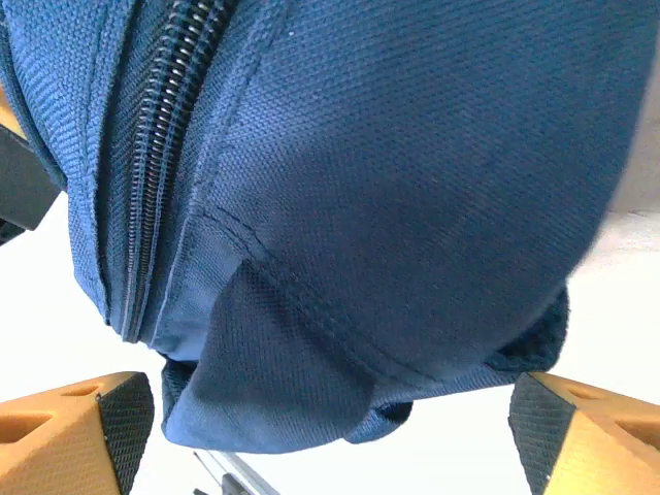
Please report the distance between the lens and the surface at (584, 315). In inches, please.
6.1
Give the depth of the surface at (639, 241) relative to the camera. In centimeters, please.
14.0
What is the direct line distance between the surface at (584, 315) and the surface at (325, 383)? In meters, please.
0.121
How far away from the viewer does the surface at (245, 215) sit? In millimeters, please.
78
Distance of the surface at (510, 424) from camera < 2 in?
Nope
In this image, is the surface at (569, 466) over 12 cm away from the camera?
Nope
